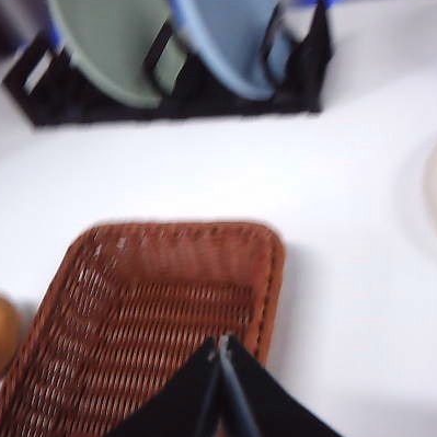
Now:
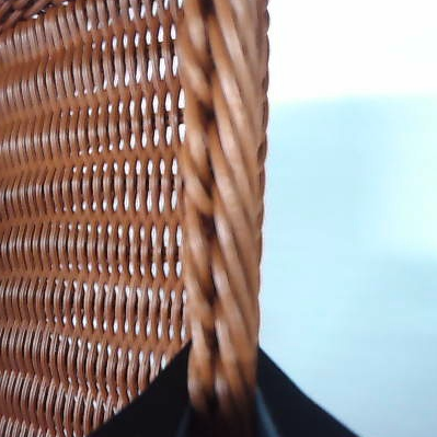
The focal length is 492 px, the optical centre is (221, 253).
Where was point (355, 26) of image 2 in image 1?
[269, 163]
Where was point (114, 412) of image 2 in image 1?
on the gripper
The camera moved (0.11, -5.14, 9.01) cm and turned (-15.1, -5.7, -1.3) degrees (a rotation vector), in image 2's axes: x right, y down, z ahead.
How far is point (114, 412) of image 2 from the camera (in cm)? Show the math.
Same point in image 1: it moves with the camera, so can't triangulate
Depth by eye ≈ 8.9 cm
